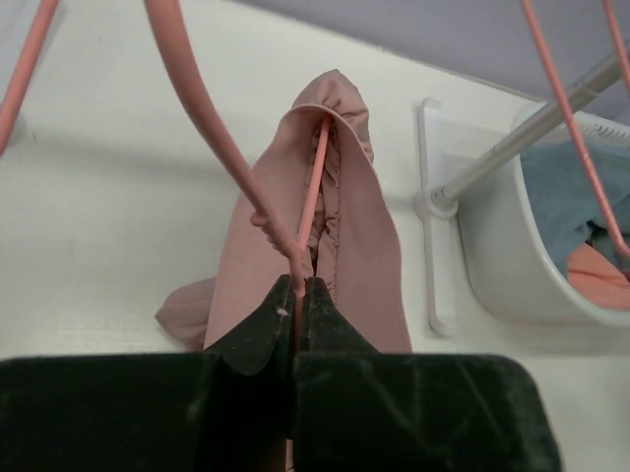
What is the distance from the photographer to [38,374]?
3.3 cm

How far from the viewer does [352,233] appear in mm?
206

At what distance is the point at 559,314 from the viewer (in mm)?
433

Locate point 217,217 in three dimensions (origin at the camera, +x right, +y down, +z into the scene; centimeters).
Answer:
(-11.4, -2.7, 43.6)

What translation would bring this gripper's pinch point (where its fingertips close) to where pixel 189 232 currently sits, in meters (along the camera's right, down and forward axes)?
(-0.134, -0.026, 0.269)

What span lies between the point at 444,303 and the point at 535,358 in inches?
6.65

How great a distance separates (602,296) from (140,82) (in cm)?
64.4

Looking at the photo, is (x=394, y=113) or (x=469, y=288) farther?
(x=394, y=113)

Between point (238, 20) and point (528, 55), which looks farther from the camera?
point (528, 55)

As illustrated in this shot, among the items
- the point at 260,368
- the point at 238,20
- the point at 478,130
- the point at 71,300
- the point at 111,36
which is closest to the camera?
the point at 260,368

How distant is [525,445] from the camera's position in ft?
0.094

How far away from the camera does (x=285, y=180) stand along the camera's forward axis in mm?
211

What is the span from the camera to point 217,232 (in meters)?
0.430

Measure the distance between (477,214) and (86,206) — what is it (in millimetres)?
462

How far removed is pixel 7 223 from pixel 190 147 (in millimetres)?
195

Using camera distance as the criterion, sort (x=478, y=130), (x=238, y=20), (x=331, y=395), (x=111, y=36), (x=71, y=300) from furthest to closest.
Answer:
(x=478, y=130) → (x=238, y=20) → (x=111, y=36) → (x=71, y=300) → (x=331, y=395)

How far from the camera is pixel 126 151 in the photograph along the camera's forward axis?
425 millimetres

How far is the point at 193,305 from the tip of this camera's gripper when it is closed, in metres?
0.252

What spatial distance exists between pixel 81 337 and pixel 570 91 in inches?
19.50

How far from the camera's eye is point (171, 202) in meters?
0.424

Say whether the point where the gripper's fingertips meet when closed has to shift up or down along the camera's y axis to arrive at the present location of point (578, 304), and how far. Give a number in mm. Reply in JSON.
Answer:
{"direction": "down", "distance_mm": 48}

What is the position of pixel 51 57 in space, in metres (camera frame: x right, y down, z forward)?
(-0.302, -0.209, 0.432)

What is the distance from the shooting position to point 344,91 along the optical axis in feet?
0.708

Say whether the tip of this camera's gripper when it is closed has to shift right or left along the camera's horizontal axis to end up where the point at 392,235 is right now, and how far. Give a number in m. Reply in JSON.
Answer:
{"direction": "right", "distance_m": 0.042}

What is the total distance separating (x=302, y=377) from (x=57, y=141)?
47.5 cm

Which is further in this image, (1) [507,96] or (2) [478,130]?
(1) [507,96]

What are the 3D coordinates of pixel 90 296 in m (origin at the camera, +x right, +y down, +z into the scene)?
(-0.216, 0.052, 0.363)
